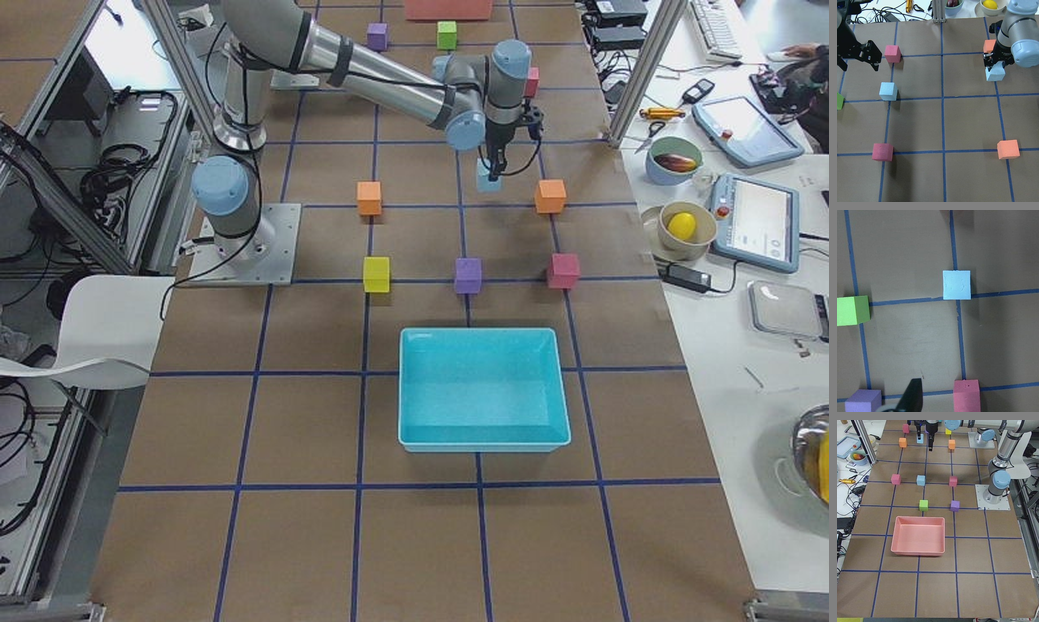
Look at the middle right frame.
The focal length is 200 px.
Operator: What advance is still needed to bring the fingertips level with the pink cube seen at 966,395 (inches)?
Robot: 10.3
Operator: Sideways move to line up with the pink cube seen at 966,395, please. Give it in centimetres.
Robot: 1.1 to the left
